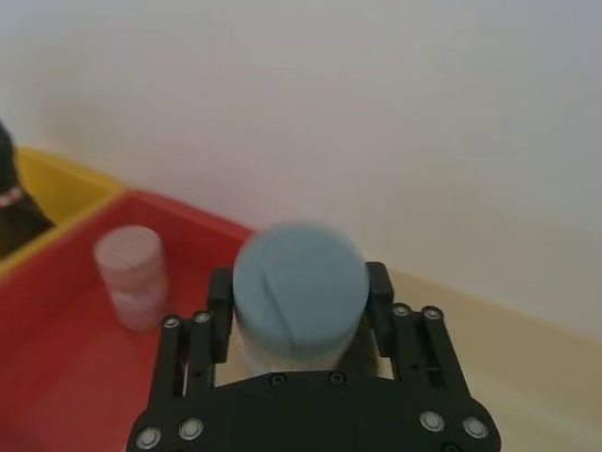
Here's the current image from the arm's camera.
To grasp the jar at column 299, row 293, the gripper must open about 5.0 centimeters.
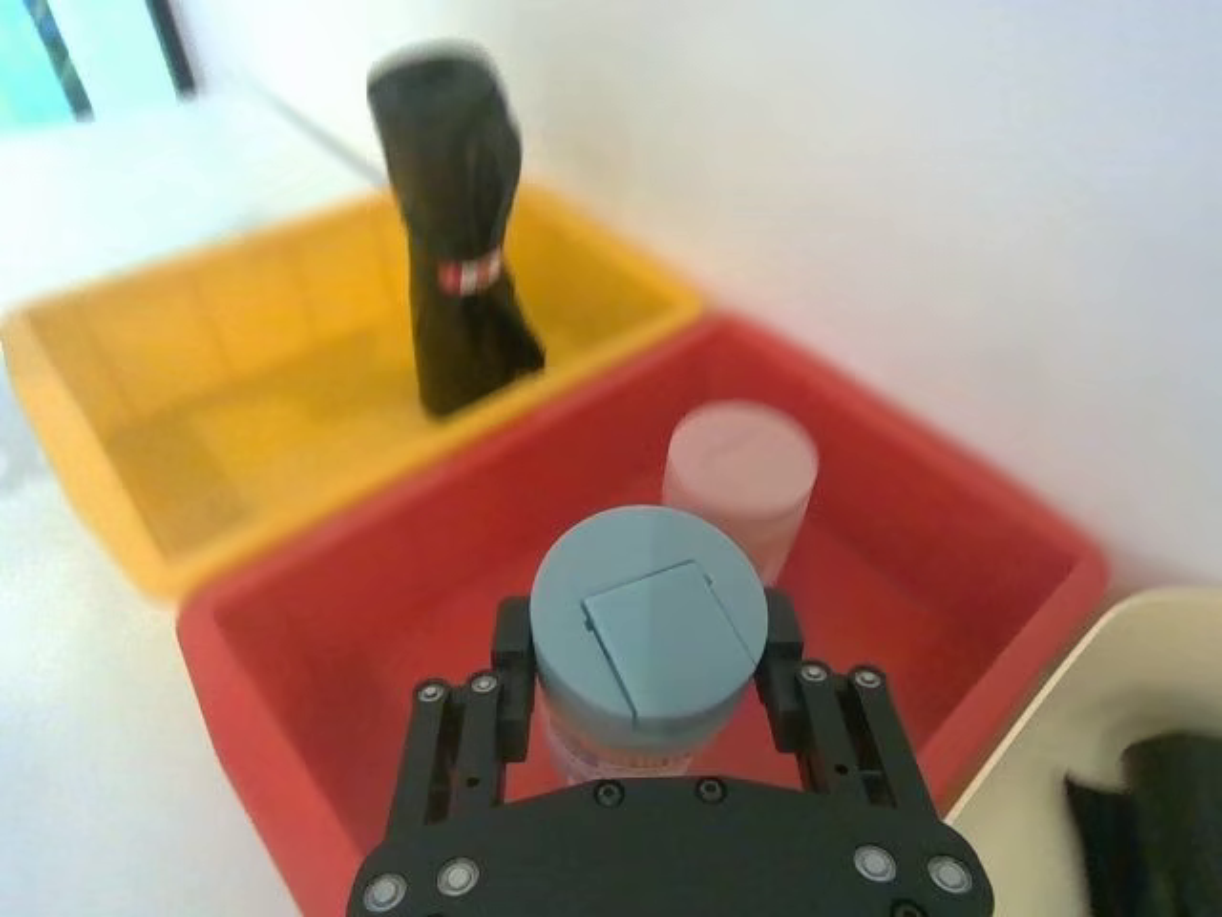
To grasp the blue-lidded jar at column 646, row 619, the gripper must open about 4.8 centimeters.
